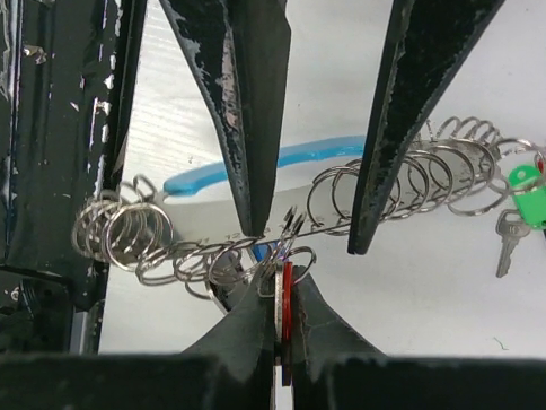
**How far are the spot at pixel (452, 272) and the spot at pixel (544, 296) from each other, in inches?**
3.0 inches

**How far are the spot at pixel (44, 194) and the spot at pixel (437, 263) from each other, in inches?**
11.1 inches

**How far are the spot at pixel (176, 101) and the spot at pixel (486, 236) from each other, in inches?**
9.2 inches

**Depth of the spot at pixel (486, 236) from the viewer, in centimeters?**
30.8 centimeters

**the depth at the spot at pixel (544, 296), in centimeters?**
32.0 centimeters

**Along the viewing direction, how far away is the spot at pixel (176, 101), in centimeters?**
29.2 centimeters

